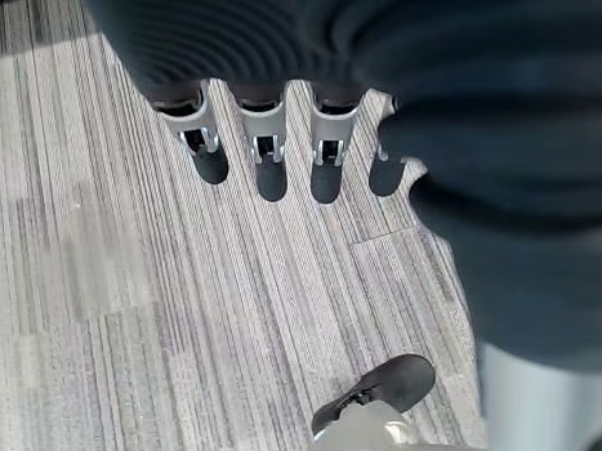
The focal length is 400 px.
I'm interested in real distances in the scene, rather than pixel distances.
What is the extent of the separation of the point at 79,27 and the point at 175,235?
0.52 m

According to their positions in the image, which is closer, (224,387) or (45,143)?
(224,387)

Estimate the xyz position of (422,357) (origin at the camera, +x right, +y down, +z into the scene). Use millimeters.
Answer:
(183, 200, 598)

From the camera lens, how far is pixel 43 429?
0.58 m

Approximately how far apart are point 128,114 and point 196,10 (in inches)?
31.19

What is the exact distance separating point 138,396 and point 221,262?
0.23m

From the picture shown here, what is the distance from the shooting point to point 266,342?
0.62m

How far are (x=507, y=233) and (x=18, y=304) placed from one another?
772 mm

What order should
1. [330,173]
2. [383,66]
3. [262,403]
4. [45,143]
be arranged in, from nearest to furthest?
[383,66] < [330,173] < [262,403] < [45,143]

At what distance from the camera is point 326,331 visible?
24.49 inches

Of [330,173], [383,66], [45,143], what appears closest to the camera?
[383,66]

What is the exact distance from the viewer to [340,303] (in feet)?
2.09

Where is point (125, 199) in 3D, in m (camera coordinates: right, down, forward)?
(-0.305, -0.045, 0.712)

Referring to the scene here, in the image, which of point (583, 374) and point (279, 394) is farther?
point (279, 394)

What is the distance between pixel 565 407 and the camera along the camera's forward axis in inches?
3.28

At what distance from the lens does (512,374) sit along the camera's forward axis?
8.6cm

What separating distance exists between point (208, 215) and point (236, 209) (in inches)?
1.95

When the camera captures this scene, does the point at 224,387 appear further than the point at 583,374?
Yes

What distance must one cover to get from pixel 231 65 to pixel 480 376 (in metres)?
0.10

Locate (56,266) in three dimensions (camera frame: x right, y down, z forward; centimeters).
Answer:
(-40.4, 6.8, 67.1)

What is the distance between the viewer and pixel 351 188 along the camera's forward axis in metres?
0.71

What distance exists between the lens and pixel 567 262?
0.06m

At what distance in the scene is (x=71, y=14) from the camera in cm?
87.1
